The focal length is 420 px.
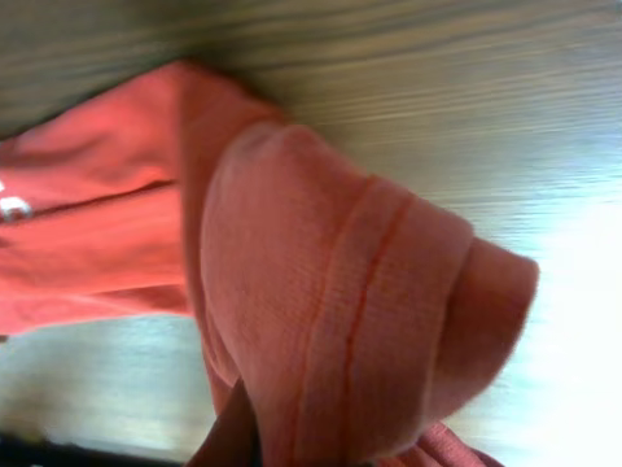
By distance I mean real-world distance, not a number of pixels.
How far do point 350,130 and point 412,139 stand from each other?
0.098 ft

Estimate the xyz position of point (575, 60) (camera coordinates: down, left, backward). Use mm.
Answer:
(-70, -107, -178)

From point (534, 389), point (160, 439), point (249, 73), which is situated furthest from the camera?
point (160, 439)

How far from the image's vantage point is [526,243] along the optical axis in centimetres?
21.7

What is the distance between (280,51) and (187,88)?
5.0 cm

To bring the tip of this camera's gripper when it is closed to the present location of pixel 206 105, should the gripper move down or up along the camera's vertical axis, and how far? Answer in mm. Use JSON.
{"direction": "up", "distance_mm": 97}

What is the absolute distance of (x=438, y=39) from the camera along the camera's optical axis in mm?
183

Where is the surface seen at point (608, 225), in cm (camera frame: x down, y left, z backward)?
(-0.4, -13.8, -20.5)

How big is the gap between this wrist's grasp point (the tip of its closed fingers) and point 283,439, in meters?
0.029

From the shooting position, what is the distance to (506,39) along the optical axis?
179 millimetres

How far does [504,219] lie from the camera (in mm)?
214

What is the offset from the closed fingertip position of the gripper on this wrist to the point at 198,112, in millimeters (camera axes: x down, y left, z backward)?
(-93, 47, -106)

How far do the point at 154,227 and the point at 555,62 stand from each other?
21.7 cm

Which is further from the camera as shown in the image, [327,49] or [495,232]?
[495,232]

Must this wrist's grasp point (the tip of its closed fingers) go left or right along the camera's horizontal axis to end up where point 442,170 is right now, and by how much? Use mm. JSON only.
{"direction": "right", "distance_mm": 71}

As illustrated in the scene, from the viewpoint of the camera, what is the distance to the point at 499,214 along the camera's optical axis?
8.40 inches

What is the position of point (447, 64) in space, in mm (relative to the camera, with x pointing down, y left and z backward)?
(-74, -59, -187)

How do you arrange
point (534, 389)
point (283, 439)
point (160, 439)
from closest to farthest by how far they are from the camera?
point (283, 439) < point (534, 389) < point (160, 439)

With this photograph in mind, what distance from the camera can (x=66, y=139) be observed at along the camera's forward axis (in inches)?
9.29

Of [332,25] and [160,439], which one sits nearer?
[332,25]

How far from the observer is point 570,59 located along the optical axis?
6.99 inches

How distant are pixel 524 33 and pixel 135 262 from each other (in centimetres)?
23.8

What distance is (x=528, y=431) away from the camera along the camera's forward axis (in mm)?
272

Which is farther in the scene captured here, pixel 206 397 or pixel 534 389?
pixel 206 397

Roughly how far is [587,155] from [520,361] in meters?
0.122

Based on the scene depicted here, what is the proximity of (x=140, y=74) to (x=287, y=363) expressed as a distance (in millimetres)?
199

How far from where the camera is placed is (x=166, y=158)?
0.739ft
